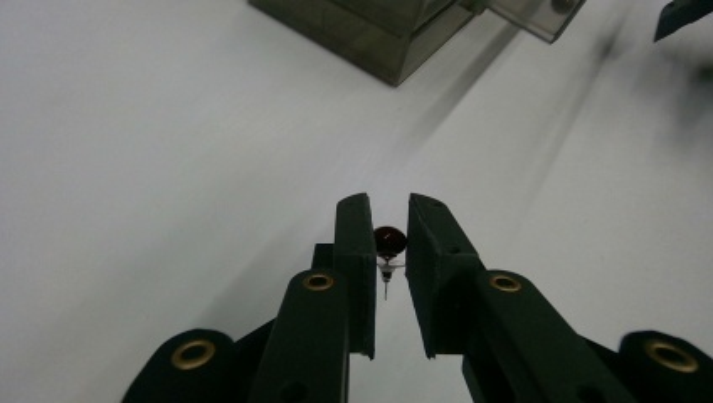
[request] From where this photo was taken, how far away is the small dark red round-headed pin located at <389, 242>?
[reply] 0.098 meters
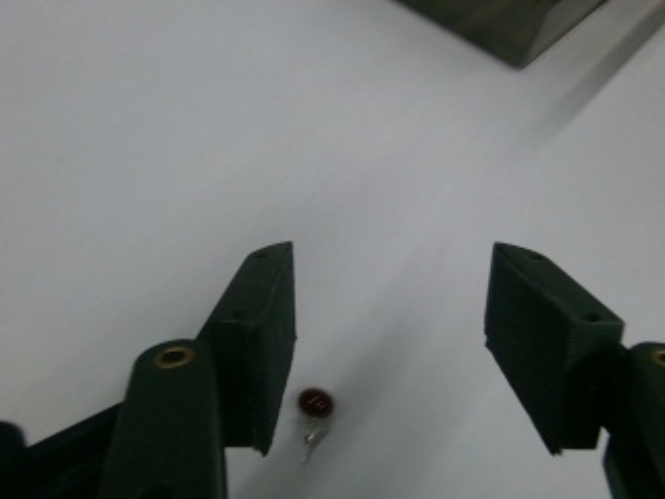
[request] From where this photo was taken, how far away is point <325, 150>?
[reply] 0.203 meters
